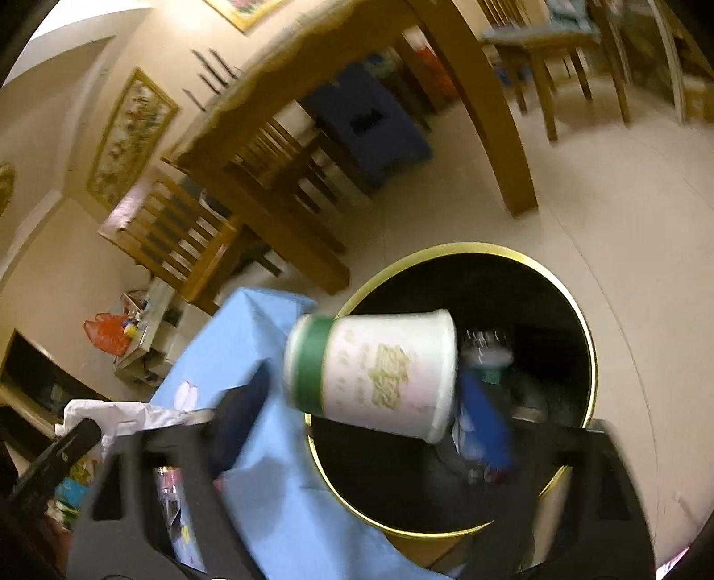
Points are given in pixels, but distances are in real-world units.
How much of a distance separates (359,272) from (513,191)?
62.7 cm

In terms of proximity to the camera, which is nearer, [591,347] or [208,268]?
[591,347]

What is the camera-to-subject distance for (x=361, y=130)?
1123 millimetres

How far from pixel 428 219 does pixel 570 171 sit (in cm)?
58.5

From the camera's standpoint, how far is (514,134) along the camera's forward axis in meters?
0.531

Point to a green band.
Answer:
(313, 365)

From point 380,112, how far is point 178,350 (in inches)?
62.63

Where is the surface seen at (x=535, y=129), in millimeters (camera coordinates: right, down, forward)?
(784, -707, 892)

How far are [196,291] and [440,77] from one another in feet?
6.121

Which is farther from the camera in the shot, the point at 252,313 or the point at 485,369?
the point at 252,313

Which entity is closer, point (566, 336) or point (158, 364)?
point (566, 336)

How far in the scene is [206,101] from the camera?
159.4 cm

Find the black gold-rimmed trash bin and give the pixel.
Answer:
(558,286)

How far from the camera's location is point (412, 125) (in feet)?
3.636

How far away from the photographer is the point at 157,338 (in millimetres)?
1186

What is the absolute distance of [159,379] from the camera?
1.599 meters

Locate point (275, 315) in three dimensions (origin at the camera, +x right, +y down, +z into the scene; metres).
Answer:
(-0.125, 0.041, 0.383)

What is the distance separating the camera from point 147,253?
0.918 meters

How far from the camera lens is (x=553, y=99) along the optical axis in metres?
0.913
